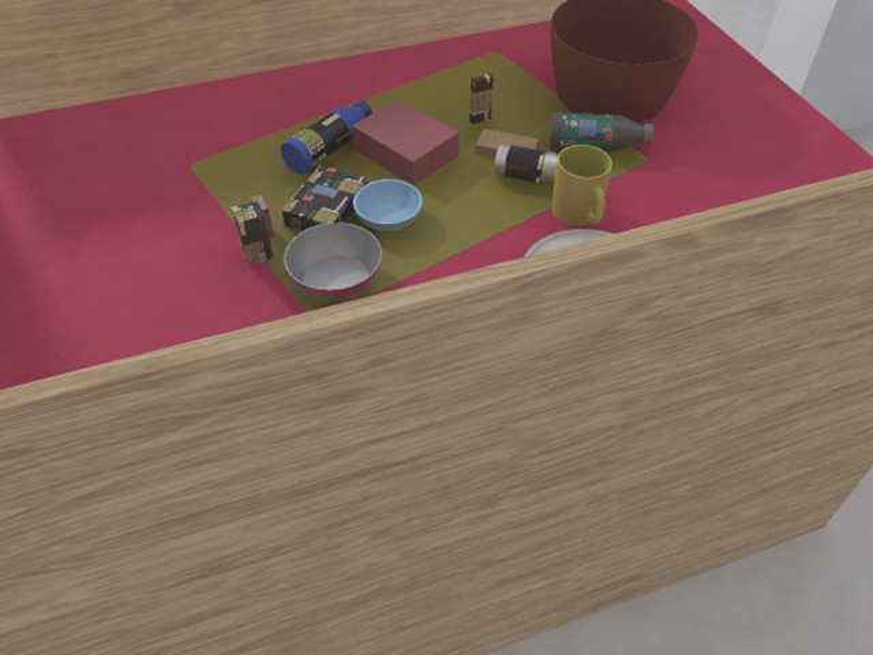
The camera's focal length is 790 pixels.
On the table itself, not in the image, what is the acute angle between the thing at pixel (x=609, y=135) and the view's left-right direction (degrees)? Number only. 4
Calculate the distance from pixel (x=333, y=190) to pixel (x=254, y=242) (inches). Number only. 5.9
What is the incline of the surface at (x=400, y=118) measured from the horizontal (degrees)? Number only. 0
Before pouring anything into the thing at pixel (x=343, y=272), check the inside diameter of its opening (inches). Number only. 4.8
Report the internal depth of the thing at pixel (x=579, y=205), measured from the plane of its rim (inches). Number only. 3.2
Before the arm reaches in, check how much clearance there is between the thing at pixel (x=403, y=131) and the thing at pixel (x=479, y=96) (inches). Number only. 3.0
